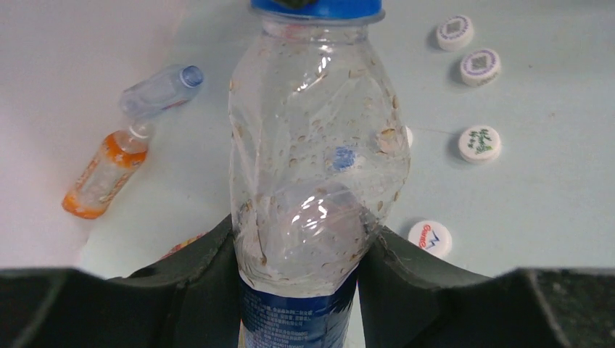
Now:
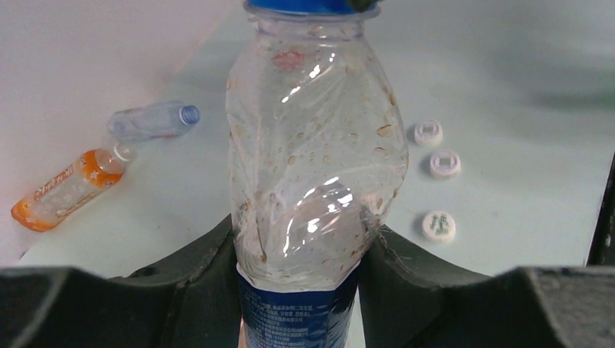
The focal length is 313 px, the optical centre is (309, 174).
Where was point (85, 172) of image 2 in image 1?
[110, 156]
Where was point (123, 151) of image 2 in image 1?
[139, 128]
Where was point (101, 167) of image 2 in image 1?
[123, 149]
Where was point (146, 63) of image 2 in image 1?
[139, 32]
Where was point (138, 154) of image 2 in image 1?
[155, 128]
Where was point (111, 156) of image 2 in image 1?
[129, 136]
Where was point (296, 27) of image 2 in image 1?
moved
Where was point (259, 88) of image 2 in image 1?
moved
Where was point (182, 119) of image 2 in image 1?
[185, 82]
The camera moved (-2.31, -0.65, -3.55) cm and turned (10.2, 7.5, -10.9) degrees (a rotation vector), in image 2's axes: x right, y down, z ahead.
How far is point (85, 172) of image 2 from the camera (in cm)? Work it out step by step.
Same point in image 1: (110, 156)
Lens distortion: small
Without the rotation = (110, 156) rotated by (-10.2, -7.5, 10.9) degrees = (51, 167)
Disparity in x = 51 - 85 = -34 px
Pixels from centre = 51 - 309 = -258 px
Depth = (focal length * move right - pixels from centre * move ahead) / disparity = (313 * (-2.31) - (-258) * (-3.55)) / (-34) = (-723.03 - 915.9) / (-34) = -1638.93 / (-34) = 48.2 cm
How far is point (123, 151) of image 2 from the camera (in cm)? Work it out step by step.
Same point in image 1: (139, 128)
Lens distortion: small
Without the rotation = (139, 128) rotated by (-10.2, -7.5, 10.9) degrees = (94, 145)
Disparity in x = 94 - 123 = -29 px
Pixels from centre = 94 - 309 = -215 px
Depth = (focal length * move right - pixels from centre * move ahead) / disparity = (313 * (-2.31) - (-215) * (-3.55)) / (-29) = (-723.03 - 763.25) / (-29) = -1486.28 / (-29) = 51.3 cm
